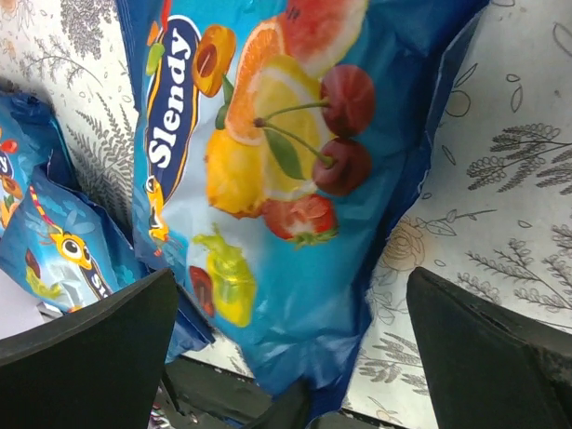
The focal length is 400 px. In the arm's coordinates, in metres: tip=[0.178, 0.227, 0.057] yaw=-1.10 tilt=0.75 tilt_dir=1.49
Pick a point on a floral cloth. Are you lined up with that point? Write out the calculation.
Floral cloth: pixel (543, 222)
Where the gripper would land if it went straight down: (305, 267)
Offset right in the image ≈ 0.069 m
Offset up in the image ≈ 0.022 m
Image right, in the arm's axes = (cos(yaw), sin(yaw)) = (cos(-1.10), sin(-1.10)) = (0.454, -0.891)
Image up, in the arm's axes = (-sin(yaw), cos(yaw)) = (0.891, 0.454)
Move = offset right · image right + offset up · image up = 0.069 · (0.454, -0.891) + 0.022 · (0.891, 0.454) = (0.051, -0.051) m
New position = tip + move = (0.178, 0.227) + (0.051, -0.051) = (0.229, 0.176) m
Length of the move = √(0.051² + (-0.051)²) = 0.072 m
Lined up (within 0.02 m)? 0.072 ≥ 0.02, so no
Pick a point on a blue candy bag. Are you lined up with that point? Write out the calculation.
Blue candy bag: pixel (64, 253)
Where the gripper would land if it went straight down: (305, 267)
Offset right in the image ≈ -0.252 m
Offset up in the image ≈ -0.093 m (as if seen from straight overhead; perspective puts the point's pixel above the landing spot)
Image right, in the arm's axes = (cos(yaw), sin(yaw)) = (cos(-1.10), sin(-1.10)) = (0.454, -0.891)
Image up, in the arm's axes = (-sin(yaw), cos(yaw)) = (0.891, 0.454)
Move = offset right · image right + offset up · image up = -0.252 · (0.454, -0.891) + (-0.093) · (0.891, 0.454) = (-0.197, 0.182) m
New position = tip + move = (0.178, 0.227) + (-0.197, 0.182) = (-0.019, 0.409) m
Length of the move = √((-0.197)² + 0.182²) = 0.268 m
Lined up (within 0.02 m)? 0.268 ≥ 0.02, so no
